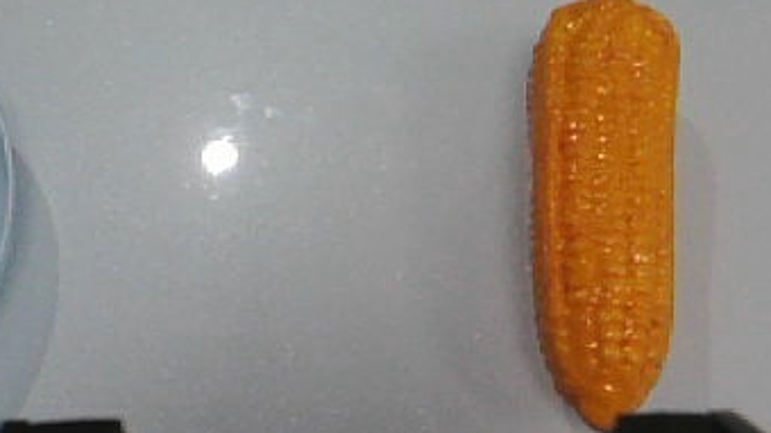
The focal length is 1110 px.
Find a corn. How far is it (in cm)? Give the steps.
Pixel: (604, 73)
Edges: (533, 209), (671, 213)
Apparent span = √((671 − 533)² + (213 − 209)²) = 138 px
Real span ≈ 3.9 cm
Distance = focal length × real span / apparent span = 1110 × 3.9 / 138 = 31.4 cm
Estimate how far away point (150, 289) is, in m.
0.365
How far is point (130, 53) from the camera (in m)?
0.412
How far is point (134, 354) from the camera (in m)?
0.355
